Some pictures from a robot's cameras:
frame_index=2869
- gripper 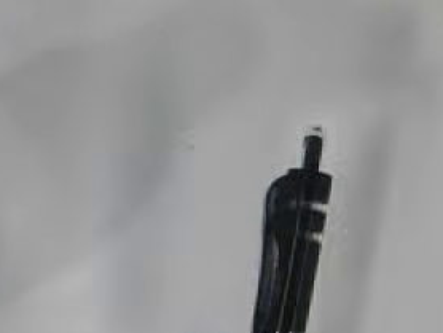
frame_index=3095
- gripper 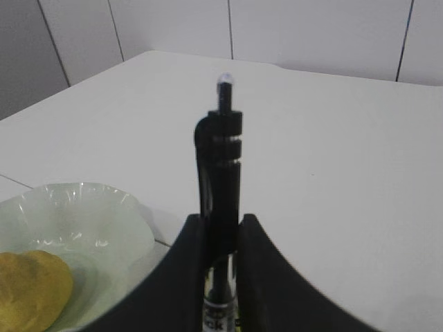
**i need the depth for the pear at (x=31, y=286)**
Around 28.7 centimetres.

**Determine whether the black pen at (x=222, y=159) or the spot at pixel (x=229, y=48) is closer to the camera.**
Should be the black pen at (x=222, y=159).

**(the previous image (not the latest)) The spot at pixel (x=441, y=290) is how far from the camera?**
Roughly 23.5 centimetres.

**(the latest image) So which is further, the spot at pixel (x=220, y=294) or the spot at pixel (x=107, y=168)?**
The spot at pixel (x=107, y=168) is more distant.

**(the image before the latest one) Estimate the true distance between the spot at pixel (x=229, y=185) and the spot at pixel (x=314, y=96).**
Roughly 3.8 centimetres.

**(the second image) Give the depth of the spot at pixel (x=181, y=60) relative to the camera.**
About 94.8 centimetres.

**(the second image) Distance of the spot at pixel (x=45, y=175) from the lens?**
I'd estimate 52.9 centimetres.

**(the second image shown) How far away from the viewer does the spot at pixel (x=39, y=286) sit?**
The camera is 29.3 centimetres from the spot at pixel (x=39, y=286).

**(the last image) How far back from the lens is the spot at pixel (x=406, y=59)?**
Estimated at 72.2 centimetres.

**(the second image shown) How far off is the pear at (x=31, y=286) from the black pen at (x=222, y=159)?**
approx 26.6 centimetres

